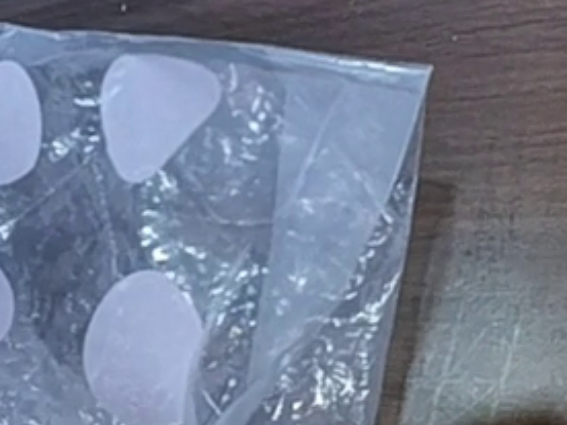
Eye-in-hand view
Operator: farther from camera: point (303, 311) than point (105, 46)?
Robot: no
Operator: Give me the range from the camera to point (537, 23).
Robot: around 175 millimeters
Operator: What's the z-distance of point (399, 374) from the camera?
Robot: around 159 millimeters
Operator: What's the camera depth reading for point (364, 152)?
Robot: around 172 millimeters
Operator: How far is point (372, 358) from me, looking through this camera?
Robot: around 159 millimeters
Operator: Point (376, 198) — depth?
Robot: around 169 millimeters
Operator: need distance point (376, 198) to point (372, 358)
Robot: around 38 millimeters
